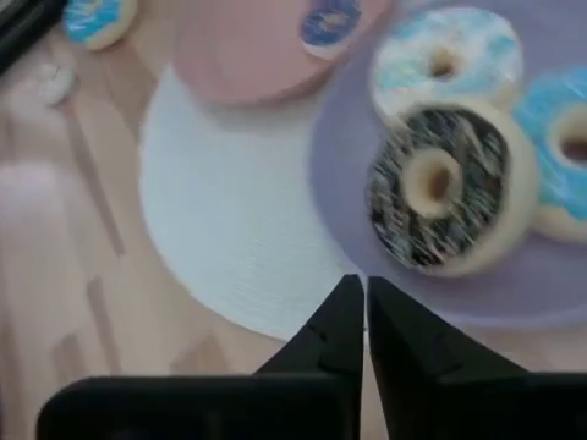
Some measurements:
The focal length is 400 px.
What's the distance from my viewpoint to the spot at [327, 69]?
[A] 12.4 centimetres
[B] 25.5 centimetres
B
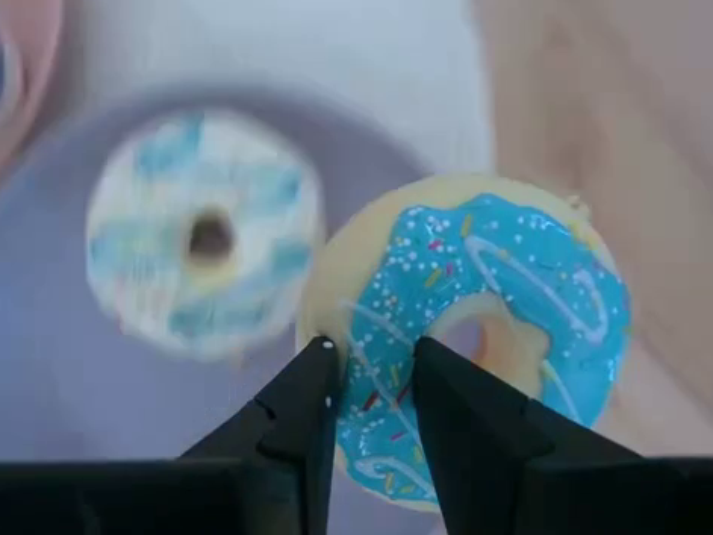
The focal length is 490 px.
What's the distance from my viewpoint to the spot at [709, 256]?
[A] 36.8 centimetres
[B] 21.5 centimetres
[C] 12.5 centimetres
B
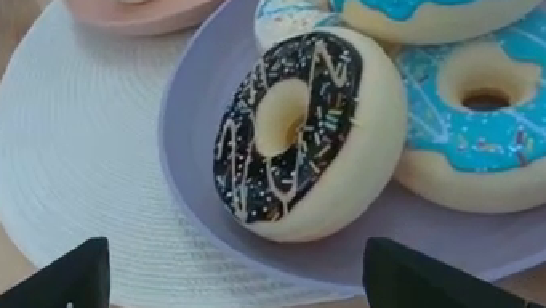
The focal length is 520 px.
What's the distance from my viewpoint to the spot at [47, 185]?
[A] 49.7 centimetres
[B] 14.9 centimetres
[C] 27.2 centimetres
C
